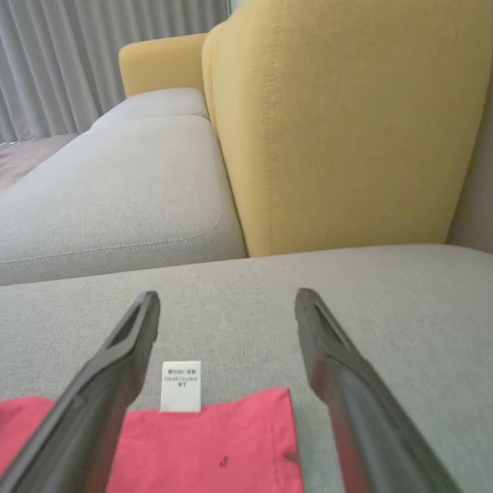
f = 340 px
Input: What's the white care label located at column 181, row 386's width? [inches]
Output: 1.0 inches
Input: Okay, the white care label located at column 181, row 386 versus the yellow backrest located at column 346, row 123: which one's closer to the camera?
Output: the white care label
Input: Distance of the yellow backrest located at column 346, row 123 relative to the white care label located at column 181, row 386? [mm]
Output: 362 millimetres
